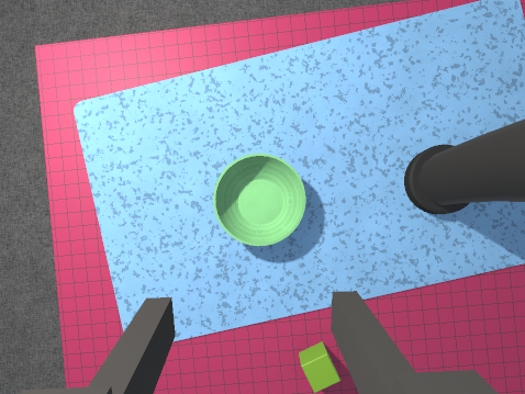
1. How far forward, along the gripper's axis, is the bowl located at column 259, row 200 from the tips of the jaws? Roughly is fine.
about 32 cm
2. Before grasping point column 428, row 99, what lateral and vertical alignment move is needed? Roughly is fine.
right 24 cm; up 13 cm
3. right shift needed to reach point column 371, row 70?
yep
4. How far should the end effector advance along its axis to be level with the block? Roughly is fine.
about 22 cm
5. How far must I translate sideways so my jaws align with the block? Roughly is fine.
right 8 cm
6. Before grasping the bowl, does the gripper need to go left?
nope
